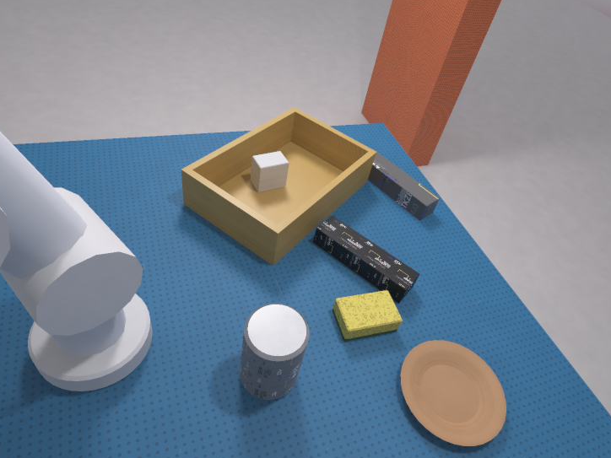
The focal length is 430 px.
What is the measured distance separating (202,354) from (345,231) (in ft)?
0.976

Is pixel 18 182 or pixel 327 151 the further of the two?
pixel 327 151

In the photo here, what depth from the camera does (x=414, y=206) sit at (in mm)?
813

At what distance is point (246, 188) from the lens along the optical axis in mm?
802

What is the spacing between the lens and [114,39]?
243.4 centimetres

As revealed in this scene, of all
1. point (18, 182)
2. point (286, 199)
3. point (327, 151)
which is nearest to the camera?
point (18, 182)

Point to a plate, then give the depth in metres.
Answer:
(453,393), 0.577 metres

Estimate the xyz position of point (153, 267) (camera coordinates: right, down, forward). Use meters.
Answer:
(-0.227, 0.058, 0.651)

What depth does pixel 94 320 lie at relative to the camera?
44.4cm

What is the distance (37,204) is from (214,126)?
1.736 meters

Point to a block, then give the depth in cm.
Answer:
[269, 171], 77.5 cm

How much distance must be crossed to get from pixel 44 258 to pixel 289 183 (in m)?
0.507

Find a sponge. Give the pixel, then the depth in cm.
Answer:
(366, 315), 61.1 cm

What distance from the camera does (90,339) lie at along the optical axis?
0.488m

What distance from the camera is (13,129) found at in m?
1.777

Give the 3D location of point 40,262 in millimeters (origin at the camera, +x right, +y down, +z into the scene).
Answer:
(-226, 29, 376)

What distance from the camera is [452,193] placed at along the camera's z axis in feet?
6.357

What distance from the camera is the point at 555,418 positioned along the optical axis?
1.894ft

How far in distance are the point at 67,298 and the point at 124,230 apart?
309 mm

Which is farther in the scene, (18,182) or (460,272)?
(460,272)

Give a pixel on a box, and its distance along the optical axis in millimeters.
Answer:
(402, 187), 819 millimeters
